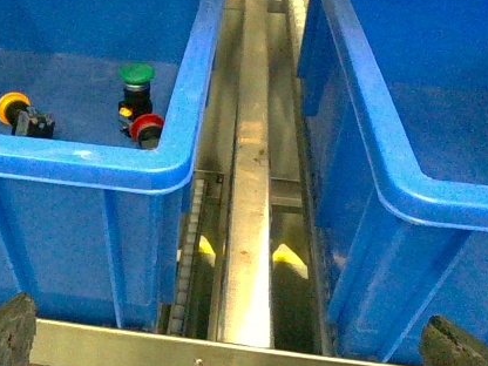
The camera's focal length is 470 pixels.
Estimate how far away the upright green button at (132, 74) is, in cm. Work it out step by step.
Actual size ≈ 4.1 cm
Opposite edges: (119, 74), (154, 74)
Size in pixels = 154 − 119 = 35 px
Depth = focal length × actual size / size in pixels = 470 × 4.1 / 35 = 55.1 cm
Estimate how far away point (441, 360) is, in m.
0.09
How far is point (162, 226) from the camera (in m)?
0.28
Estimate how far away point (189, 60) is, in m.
0.32
